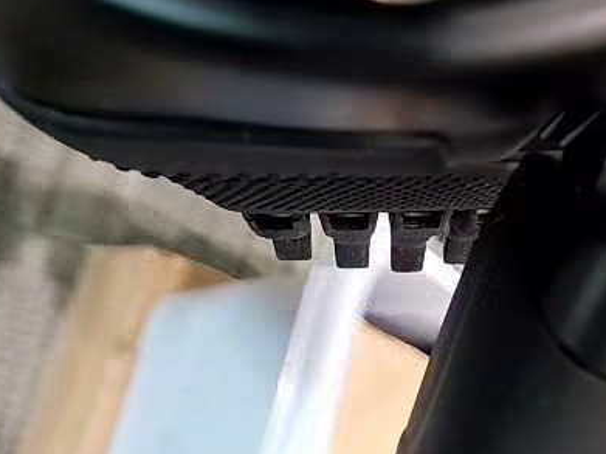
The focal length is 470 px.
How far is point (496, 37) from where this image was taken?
4.6cm

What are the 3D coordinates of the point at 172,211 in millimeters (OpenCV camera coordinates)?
(-175, -20, 685)

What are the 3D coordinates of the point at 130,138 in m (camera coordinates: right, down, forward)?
(-0.022, -0.011, 0.066)

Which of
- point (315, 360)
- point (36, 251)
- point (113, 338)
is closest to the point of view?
point (315, 360)

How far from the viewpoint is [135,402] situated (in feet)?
1.477

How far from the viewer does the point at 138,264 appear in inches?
20.08

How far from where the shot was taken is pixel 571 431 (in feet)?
0.184

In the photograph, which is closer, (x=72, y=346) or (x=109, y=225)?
(x=72, y=346)

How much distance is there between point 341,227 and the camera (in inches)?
5.42

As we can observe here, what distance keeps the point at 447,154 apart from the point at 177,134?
3.5cm

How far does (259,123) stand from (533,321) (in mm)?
44

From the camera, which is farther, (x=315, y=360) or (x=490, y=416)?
(x=315, y=360)

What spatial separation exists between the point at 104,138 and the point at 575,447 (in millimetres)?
75

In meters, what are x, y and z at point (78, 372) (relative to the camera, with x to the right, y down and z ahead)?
(-0.228, 0.151, 0.517)

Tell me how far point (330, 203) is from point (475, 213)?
40 mm

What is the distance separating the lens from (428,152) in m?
0.060

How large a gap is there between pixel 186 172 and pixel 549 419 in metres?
0.063

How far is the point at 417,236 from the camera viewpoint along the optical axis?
0.136 meters

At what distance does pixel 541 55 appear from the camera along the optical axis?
0.149 feet

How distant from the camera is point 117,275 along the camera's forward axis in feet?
1.723

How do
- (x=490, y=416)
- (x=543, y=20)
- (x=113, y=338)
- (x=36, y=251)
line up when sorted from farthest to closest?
(x=36, y=251) > (x=113, y=338) > (x=490, y=416) > (x=543, y=20)

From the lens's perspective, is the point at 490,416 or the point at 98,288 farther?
the point at 98,288
